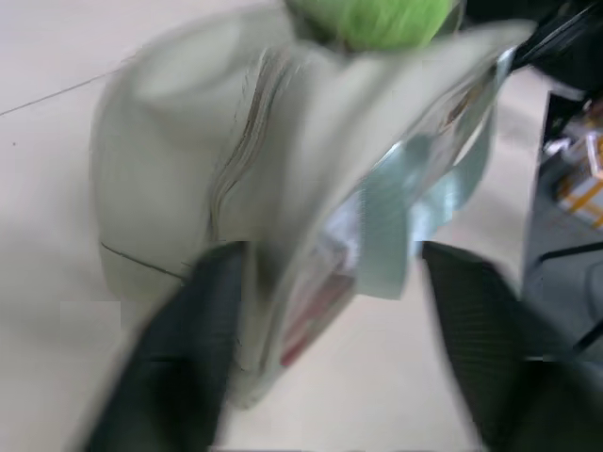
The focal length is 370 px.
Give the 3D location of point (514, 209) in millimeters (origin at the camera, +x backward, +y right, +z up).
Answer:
(-369, 214, 19)

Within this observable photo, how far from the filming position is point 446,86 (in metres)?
0.102

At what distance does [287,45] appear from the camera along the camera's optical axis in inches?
4.31

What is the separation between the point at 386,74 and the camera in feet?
0.326

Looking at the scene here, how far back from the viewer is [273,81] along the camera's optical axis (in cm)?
10.6

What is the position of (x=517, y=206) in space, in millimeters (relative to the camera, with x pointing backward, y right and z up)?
(-374, 220, 22)

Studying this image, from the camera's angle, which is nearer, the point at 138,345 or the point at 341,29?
the point at 138,345

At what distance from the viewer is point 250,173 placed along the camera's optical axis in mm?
109

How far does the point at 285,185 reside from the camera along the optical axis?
0.321 ft

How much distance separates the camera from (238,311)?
84 mm

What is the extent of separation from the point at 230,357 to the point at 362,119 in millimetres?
66

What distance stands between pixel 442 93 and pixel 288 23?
5.3 cm

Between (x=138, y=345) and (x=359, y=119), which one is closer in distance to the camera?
(x=138, y=345)

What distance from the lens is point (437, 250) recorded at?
0.102 metres

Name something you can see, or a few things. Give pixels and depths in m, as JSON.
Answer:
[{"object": "keychain", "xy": [371, 19], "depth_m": 0.110}]

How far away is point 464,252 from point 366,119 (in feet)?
0.140
